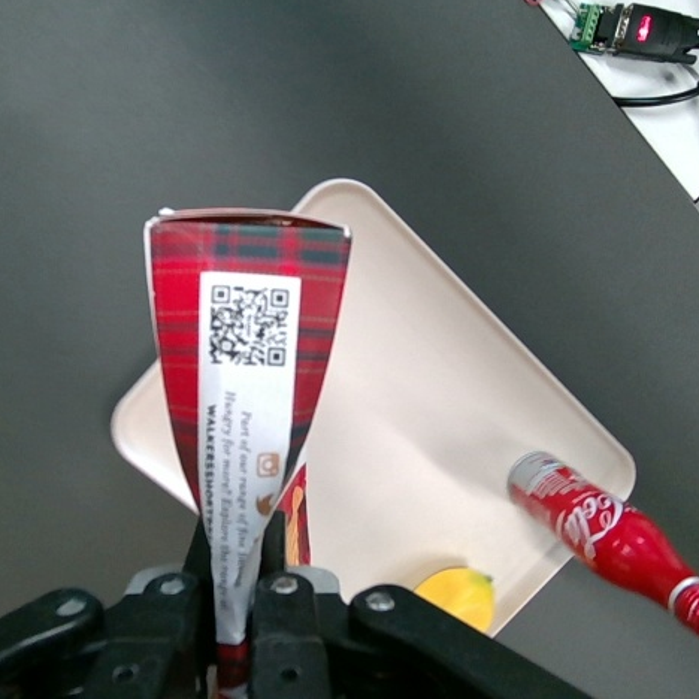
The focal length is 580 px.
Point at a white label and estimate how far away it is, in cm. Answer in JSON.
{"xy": [248, 309], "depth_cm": 11.6}
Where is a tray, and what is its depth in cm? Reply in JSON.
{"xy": [436, 399], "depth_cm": 46.2}
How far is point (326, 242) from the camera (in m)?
0.117
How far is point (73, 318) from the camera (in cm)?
41.1
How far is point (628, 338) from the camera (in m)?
0.476
